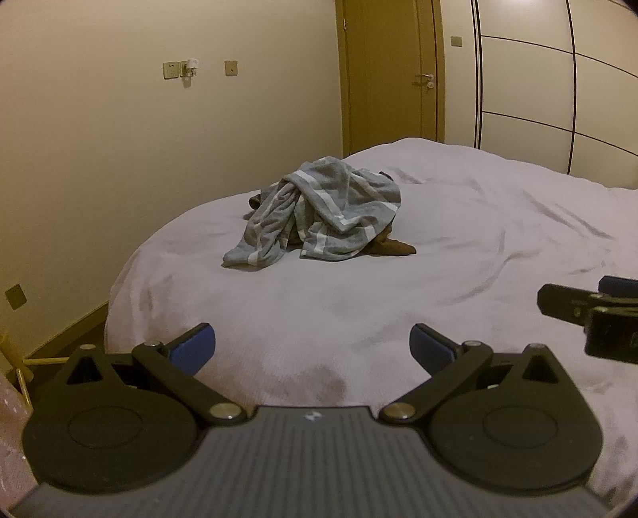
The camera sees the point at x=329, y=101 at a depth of 2331 millimeters.
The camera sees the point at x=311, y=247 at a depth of 449 millimeters.
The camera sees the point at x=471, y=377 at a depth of 74 millimeters.
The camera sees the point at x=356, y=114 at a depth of 2572 millimeters.
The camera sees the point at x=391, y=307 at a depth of 352 millimeters.
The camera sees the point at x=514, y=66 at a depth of 1453 millimeters.
